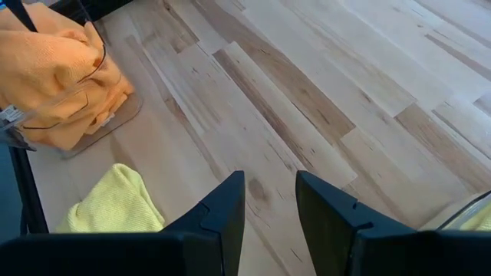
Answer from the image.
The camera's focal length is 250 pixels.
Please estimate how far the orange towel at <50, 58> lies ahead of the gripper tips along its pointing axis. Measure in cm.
Something like 18.6 cm.
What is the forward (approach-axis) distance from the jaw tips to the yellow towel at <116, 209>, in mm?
That'd be 145 mm.
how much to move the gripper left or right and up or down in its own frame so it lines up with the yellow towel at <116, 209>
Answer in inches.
Move 6.6 in left and 4.9 in down.
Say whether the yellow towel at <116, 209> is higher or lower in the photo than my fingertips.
In the photo, the yellow towel at <116, 209> appears lower than the fingertips.
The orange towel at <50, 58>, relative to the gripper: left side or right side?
Left, that's it.
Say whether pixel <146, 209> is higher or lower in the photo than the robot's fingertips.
Pixel <146, 209> is lower in the photo.
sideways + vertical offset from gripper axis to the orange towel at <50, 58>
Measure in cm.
It's 22.9 cm left and 4.3 cm up.
